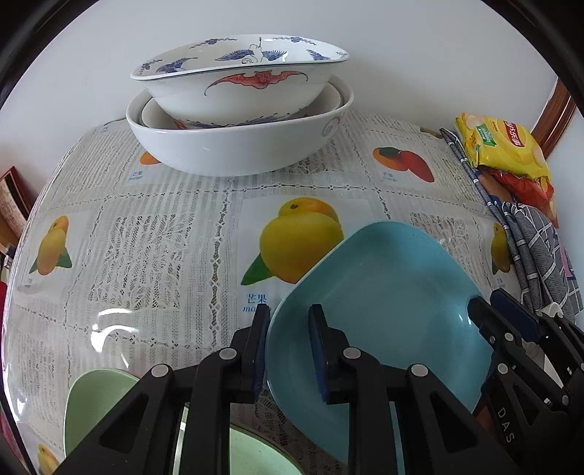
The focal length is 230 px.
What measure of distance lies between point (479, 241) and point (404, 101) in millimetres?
240

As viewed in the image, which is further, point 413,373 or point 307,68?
point 307,68

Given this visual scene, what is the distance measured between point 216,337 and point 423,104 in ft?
1.367

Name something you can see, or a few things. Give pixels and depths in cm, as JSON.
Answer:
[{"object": "glossy tablecloth", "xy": [110, 322], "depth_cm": 11.1}, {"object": "stacked bowls", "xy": [239, 110], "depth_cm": 11.3}, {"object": "blue plate", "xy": [383, 292], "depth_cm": 13.7}]

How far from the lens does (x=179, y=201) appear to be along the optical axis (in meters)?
0.159

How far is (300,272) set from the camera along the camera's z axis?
14.0cm

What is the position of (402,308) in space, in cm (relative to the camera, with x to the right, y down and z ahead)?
(7.7, 3.6, 13.5)

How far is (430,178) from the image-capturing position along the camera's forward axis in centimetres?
20.9

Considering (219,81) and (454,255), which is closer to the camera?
(219,81)

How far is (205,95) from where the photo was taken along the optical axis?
100 mm

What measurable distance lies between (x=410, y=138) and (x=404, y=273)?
221 millimetres

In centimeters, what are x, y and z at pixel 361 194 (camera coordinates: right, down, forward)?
(6.1, -5.0, 17.6)

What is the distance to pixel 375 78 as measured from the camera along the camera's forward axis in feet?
0.754

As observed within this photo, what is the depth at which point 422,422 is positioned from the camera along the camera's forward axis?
0.041m

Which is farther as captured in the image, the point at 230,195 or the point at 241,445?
the point at 230,195

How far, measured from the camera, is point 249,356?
0.076 meters

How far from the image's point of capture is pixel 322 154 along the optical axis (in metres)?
0.198
